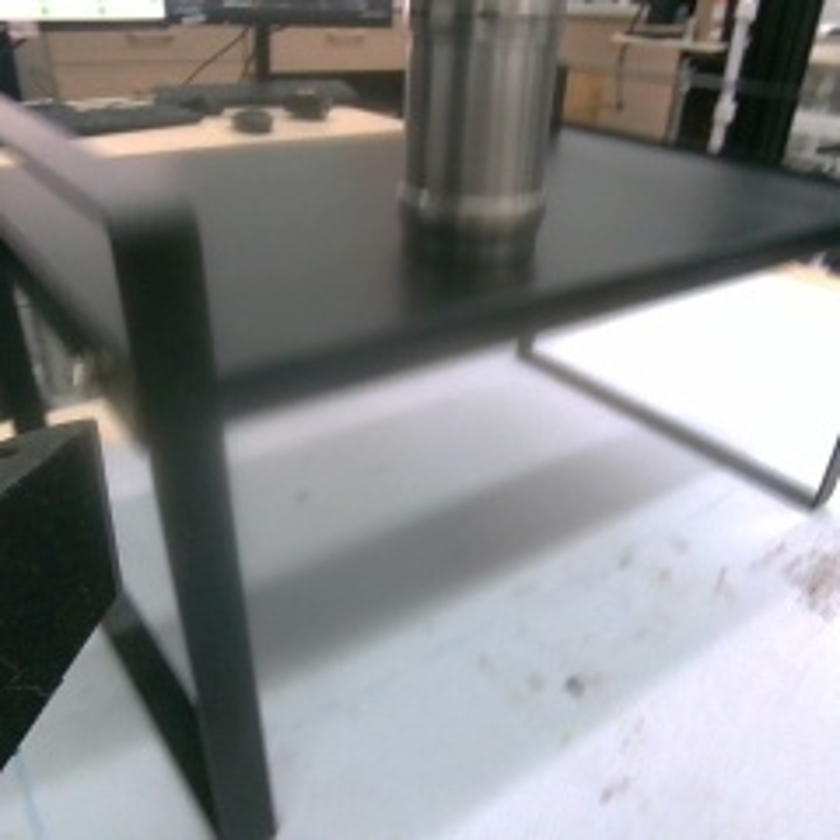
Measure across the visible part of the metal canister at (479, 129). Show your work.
True span ≈ 3.6 cm
Opposite edges: (407, 125), (547, 133)
Span in the image = √((547 − 407)² + (133 − 125)²) = 140 px
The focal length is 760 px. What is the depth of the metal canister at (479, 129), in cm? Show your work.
Distance from the camera = focal length × true span / span in the image = 760 × 3.6 / 140 = 19.5 cm
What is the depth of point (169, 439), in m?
0.139
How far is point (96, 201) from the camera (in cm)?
12.7
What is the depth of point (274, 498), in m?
0.362
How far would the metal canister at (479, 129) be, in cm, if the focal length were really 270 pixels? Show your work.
Distance from the camera = focal length × true span / span in the image = 270 × 3.6 / 140 = 6.9 cm
